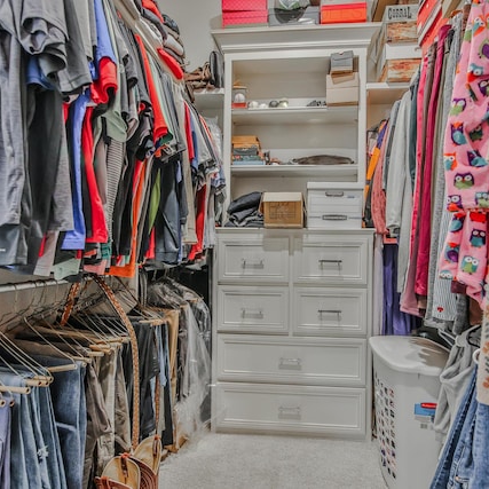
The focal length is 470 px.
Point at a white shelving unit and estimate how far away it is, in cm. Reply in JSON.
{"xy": [294, 268], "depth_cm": 249.6}
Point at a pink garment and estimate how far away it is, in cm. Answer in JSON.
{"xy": [430, 172], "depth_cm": 163.6}
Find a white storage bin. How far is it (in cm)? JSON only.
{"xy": [334, 208], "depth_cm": 249.8}
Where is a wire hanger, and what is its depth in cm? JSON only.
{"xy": [10, 346], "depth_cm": 147.9}
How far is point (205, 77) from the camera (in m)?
2.741
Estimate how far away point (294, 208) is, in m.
2.434
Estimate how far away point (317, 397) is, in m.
2.472
